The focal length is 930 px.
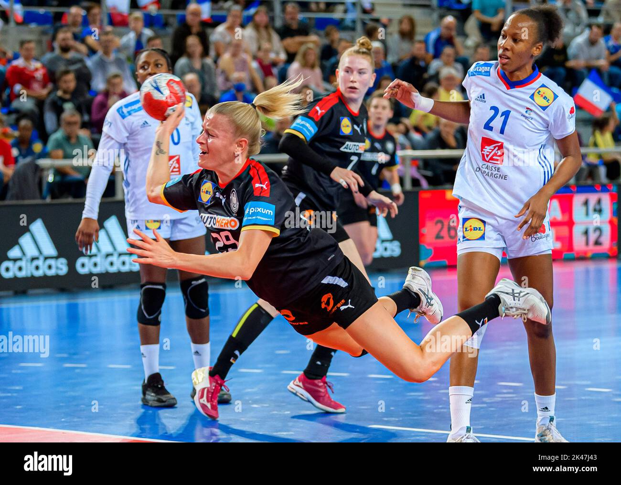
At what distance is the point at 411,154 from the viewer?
13211 mm

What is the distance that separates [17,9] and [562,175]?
37.8 ft

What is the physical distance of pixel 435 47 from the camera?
17.3 metres

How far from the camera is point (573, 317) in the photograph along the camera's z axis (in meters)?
9.55

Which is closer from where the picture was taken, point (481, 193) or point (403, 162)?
point (481, 193)

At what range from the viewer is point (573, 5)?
63.9 ft

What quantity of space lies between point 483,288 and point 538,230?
0.43 meters

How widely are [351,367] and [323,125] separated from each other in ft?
6.92

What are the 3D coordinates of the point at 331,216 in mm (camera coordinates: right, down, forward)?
(147, -186, 6617)

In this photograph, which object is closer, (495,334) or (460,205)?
(460,205)

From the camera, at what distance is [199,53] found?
13.9 m

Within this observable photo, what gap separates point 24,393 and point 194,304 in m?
1.40

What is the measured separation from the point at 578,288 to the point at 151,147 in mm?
6700

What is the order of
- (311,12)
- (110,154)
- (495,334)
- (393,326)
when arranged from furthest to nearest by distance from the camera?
(311,12)
(495,334)
(110,154)
(393,326)

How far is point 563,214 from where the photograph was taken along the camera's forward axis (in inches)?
546

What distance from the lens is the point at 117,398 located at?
652cm

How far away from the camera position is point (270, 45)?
1538 cm

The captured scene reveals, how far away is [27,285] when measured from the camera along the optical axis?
1108 centimetres

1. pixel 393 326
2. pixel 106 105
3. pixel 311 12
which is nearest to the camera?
pixel 393 326

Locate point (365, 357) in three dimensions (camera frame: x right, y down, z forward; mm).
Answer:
(468, 981, 7988)

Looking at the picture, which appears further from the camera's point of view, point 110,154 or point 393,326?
point 110,154

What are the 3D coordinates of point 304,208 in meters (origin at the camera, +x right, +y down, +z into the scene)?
(-0.05, -0.24, 6.62)

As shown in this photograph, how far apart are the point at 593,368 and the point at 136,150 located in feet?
12.7
